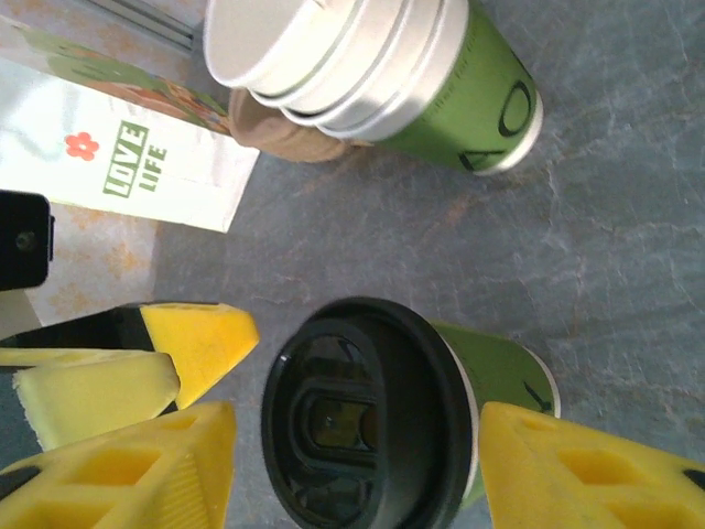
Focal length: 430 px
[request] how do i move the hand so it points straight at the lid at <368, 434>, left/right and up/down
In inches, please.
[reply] 0.1 inches right, then 1.4 inches down
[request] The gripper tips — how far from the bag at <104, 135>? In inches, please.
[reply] approximately 15.4 inches
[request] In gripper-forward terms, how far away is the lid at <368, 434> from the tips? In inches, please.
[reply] approximately 1.1 inches
